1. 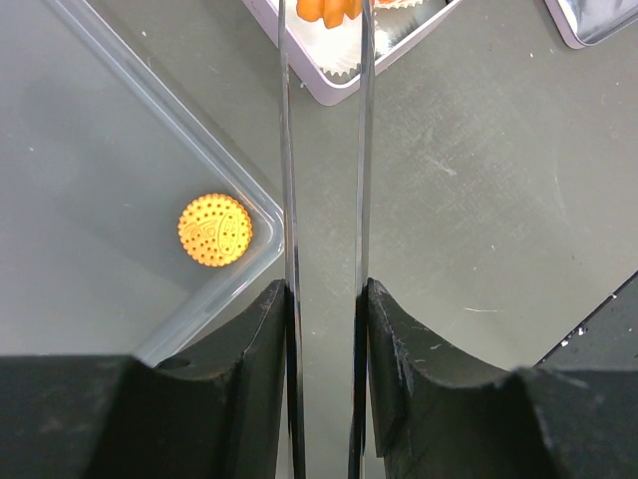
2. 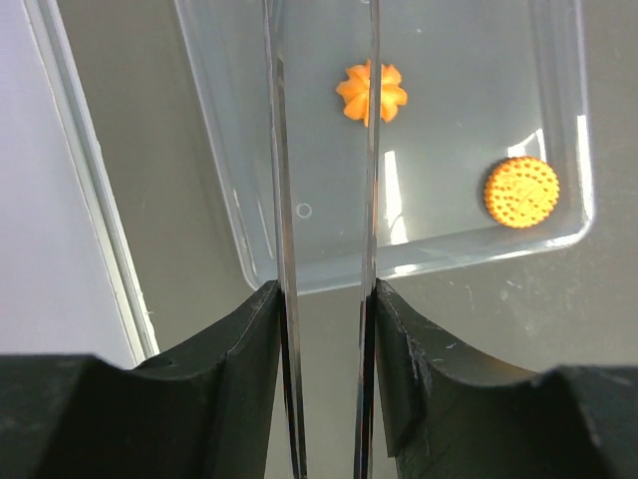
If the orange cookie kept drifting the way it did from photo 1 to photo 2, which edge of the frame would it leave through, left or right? Right.
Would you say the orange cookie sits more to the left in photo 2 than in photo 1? No.
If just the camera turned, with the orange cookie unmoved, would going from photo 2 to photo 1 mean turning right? Yes.
